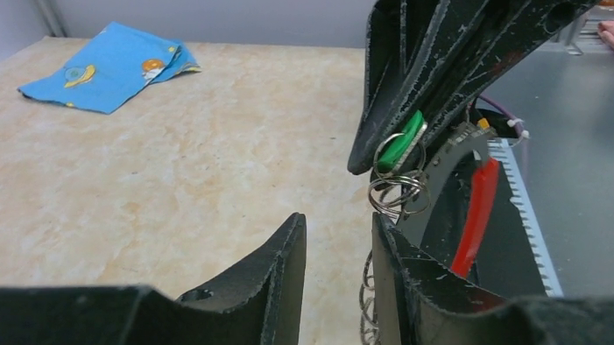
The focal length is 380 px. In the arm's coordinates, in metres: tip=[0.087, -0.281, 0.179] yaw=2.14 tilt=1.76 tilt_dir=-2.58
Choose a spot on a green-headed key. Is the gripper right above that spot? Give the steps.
Green-headed key: at (406, 140)
Spot straight below the gripper: below the image
Error right in the image: about 0.024 m
Error up in the image: about 0.002 m
Image right, in the arm's axes = (cos(yaw), sin(yaw)) = (cos(2.14), sin(2.14)) = (-0.539, 0.842)
Image up, in the arm's axes = (-sin(yaw), cos(yaw)) = (-0.842, -0.539)
Move = error right * image right + error up * image up = 0.024 * (-0.539, 0.842) + 0.002 * (-0.842, -0.539) = (-0.015, 0.019) m
Goal = tip + move = (0.087, -0.281) + (-0.015, 0.019) = (0.072, -0.262) m
Distance to move = sqrt((-0.015)^2 + 0.019^2) = 0.024 m
Lined up (within 0.02 m)? 0.024 >= 0.02, so no
